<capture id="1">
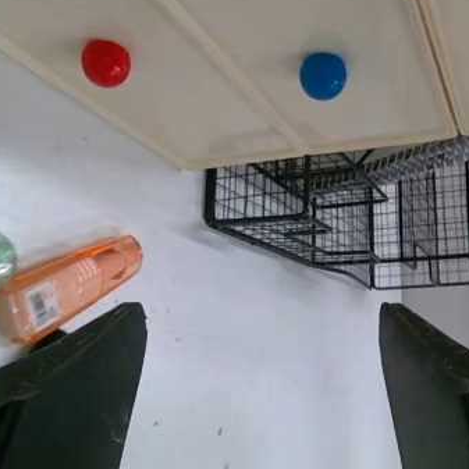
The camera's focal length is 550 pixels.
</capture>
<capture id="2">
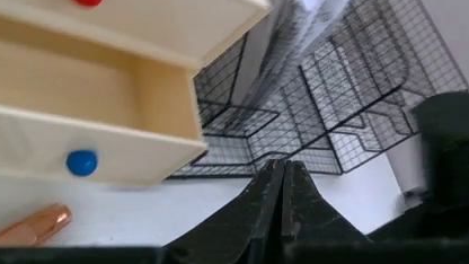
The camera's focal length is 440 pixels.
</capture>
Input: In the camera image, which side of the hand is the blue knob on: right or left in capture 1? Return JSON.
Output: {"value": "right"}
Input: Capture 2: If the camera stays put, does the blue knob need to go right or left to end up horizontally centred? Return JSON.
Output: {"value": "right"}
